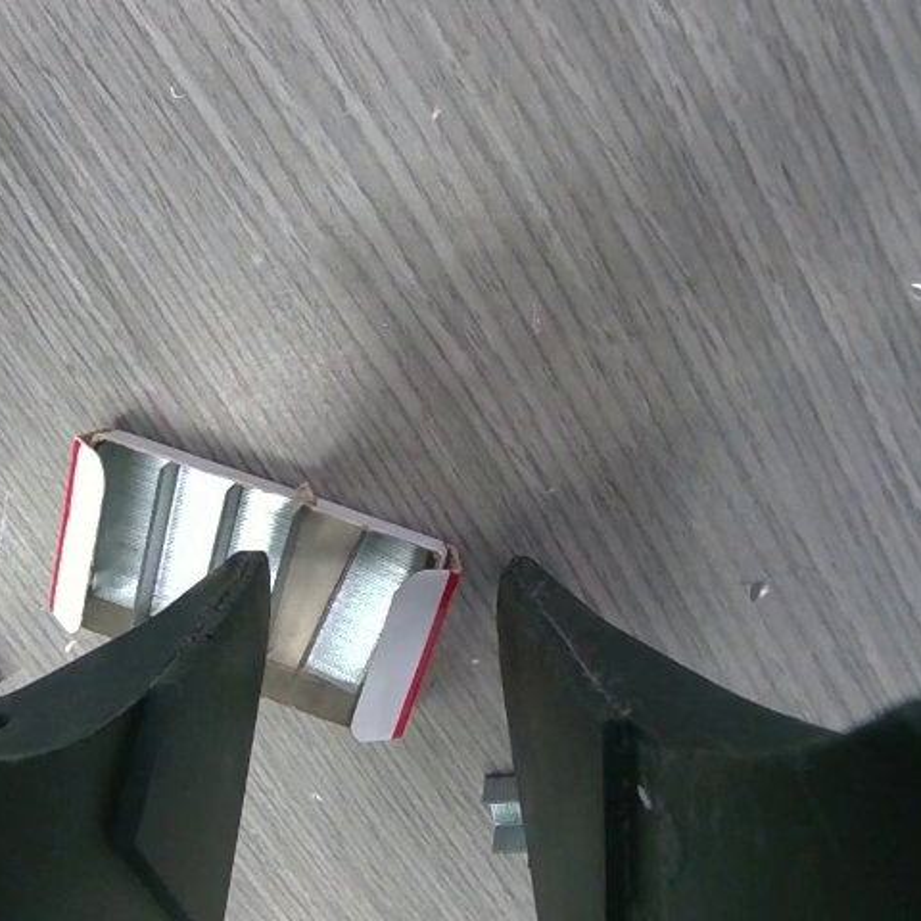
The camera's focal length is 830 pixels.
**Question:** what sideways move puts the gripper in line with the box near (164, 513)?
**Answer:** Left 1.6 inches.

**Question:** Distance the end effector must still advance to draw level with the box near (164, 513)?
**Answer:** 0.5 inches.

